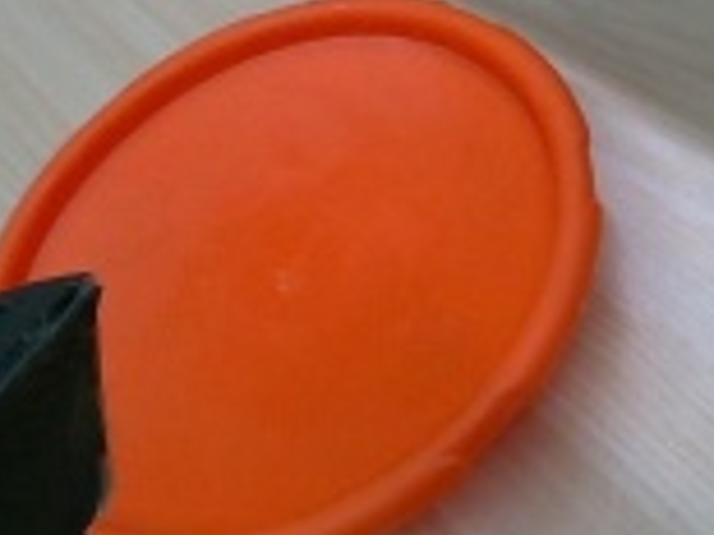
Q: Which lies at the greater depth: pixel (352, 532) or pixel (651, 154)?
A: pixel (651, 154)
Q: Which lies at the greater depth: pixel (232, 2) or pixel (71, 255)?
A: pixel (232, 2)
Q: Which lies at the greater depth: pixel (191, 403) or pixel (495, 408)?
A: pixel (191, 403)
Q: Pixel (702, 219) — depth? Give it in centimeters. Digits only.
A: 20.3
